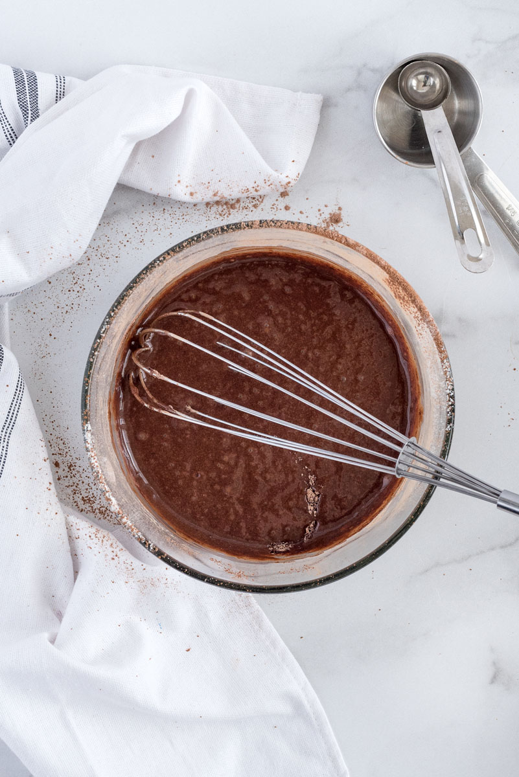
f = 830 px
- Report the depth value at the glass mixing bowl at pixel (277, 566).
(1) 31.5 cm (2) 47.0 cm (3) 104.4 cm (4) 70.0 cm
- (2)
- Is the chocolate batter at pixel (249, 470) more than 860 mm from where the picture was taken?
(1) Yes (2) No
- (2)
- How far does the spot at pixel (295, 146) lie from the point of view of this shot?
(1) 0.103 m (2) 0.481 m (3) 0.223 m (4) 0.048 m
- (2)
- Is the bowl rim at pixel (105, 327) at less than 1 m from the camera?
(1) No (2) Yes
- (2)
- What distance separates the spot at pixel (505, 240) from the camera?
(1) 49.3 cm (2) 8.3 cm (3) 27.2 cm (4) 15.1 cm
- (1)
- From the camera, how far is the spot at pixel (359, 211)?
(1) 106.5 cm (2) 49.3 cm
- (2)
